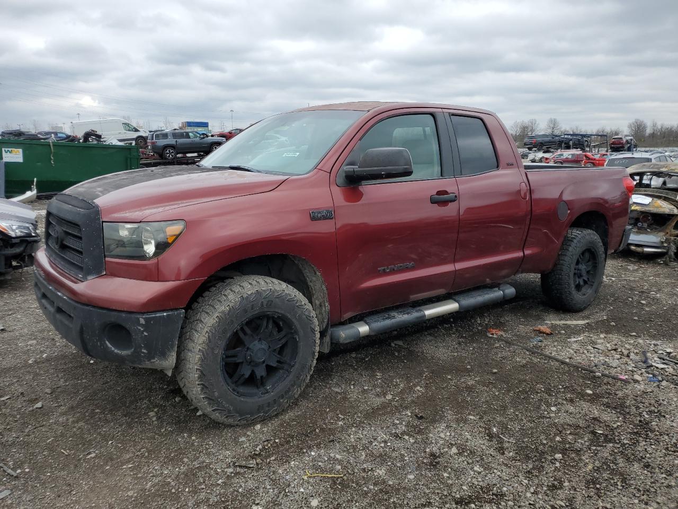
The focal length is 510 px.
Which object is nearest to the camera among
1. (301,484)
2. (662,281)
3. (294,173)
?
(301,484)

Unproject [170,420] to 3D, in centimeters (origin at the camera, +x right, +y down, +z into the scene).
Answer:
(-99, 98, 301)

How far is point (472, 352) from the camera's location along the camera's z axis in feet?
13.3

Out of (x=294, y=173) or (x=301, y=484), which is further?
(x=294, y=173)

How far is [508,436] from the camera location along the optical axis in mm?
2879

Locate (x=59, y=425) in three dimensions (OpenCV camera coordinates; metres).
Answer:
(-1.62, 0.99, 2.95)

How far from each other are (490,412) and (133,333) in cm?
212

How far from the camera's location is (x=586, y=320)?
485 centimetres

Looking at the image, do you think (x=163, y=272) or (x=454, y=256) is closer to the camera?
(x=163, y=272)

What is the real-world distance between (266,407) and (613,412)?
212 centimetres

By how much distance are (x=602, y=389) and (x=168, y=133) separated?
2854 cm

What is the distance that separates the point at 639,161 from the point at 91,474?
14.7 metres

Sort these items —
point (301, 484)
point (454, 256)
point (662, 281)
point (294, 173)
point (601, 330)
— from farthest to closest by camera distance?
point (662, 281) → point (601, 330) → point (454, 256) → point (294, 173) → point (301, 484)

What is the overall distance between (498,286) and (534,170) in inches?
40.8

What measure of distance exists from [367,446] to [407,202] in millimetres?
1547

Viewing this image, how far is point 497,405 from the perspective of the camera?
3229 millimetres

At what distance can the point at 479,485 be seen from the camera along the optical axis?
97.0 inches

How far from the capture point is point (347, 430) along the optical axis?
9.57 feet

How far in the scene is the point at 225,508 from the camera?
90.4 inches

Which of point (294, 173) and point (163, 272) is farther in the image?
point (294, 173)

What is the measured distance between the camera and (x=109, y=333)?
260 centimetres

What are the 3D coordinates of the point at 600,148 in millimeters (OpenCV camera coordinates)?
(32612, -13157, 63562)

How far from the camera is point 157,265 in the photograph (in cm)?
251
